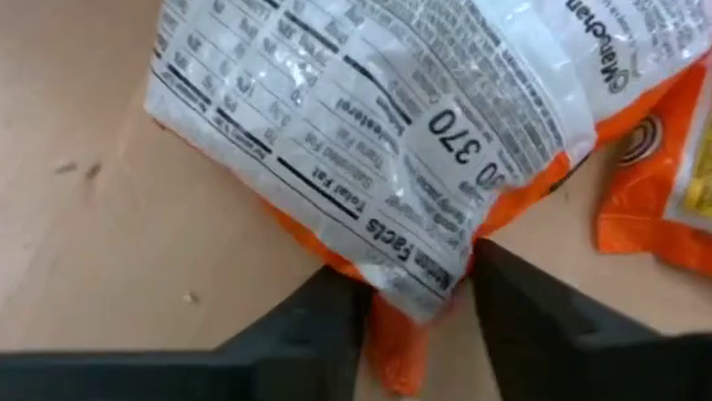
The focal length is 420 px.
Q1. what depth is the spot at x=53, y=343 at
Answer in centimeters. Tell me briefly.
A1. From where the picture was taken, the spot at x=53, y=343 is about 10.8 centimeters away.

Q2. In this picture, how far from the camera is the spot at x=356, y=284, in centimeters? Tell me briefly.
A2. The spot at x=356, y=284 is at a depth of 8.9 centimeters.

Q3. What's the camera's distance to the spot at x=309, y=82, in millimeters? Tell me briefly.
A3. From the lens, the spot at x=309, y=82 is about 71 millimeters away.

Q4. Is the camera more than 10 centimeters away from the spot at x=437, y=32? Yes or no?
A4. no

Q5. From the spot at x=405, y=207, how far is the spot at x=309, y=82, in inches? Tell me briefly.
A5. A string stretched from the spot at x=405, y=207 to the spot at x=309, y=82 would measure 1.1 inches.

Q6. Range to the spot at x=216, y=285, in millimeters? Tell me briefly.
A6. The spot at x=216, y=285 sits 112 millimeters from the camera.

